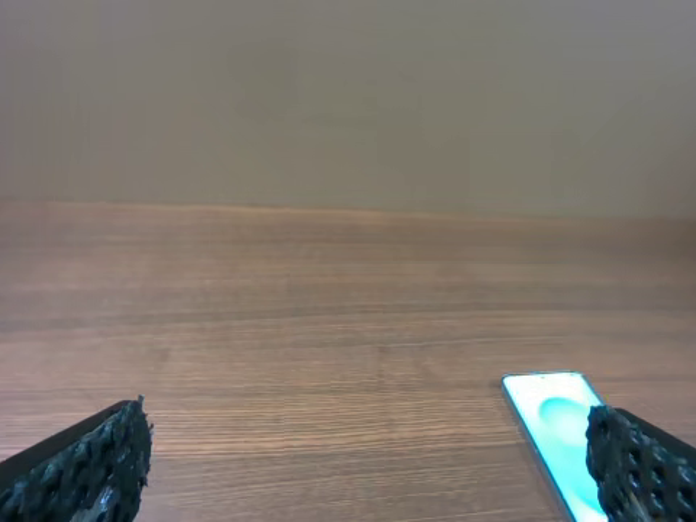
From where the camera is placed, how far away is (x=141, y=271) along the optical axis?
1.534ft

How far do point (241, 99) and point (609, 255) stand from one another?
0.49m

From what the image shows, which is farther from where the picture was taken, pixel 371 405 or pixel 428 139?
pixel 428 139

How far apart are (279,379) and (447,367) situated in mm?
133

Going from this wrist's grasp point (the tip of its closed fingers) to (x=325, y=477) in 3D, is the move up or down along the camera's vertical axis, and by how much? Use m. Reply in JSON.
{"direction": "down", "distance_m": 0.097}

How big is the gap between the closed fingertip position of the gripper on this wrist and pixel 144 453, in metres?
0.05

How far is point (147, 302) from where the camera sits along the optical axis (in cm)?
42.4

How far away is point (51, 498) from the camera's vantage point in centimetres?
7.1

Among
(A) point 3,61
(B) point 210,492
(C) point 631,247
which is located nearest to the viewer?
(B) point 210,492

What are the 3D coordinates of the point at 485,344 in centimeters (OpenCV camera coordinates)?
(12.0, 7.3, 40.3)

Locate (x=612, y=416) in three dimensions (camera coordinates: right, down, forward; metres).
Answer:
(0.052, 0.031, 0.088)

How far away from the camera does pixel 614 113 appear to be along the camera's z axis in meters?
0.60

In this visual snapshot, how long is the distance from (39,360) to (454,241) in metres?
0.43

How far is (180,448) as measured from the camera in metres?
0.30

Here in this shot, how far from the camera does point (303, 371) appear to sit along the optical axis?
36.0 cm

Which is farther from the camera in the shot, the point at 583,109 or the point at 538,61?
the point at 583,109

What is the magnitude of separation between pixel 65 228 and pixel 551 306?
525 millimetres

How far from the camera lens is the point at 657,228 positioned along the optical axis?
660 mm

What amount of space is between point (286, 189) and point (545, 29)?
0.37m

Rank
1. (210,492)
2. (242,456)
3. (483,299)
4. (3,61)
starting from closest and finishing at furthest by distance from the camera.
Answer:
(210,492), (242,456), (483,299), (3,61)

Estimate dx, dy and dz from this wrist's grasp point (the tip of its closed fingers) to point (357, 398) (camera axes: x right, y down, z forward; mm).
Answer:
(2, 65, 246)

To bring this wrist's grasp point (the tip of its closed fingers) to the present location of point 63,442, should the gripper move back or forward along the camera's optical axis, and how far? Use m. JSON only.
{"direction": "back", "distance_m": 0.020}

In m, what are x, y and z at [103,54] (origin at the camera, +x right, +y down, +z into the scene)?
(-0.261, -0.222, 0.518)

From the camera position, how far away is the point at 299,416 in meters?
0.32

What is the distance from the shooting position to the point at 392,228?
1.947 ft

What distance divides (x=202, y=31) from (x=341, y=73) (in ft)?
0.51

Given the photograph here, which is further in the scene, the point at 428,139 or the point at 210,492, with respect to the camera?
the point at 428,139
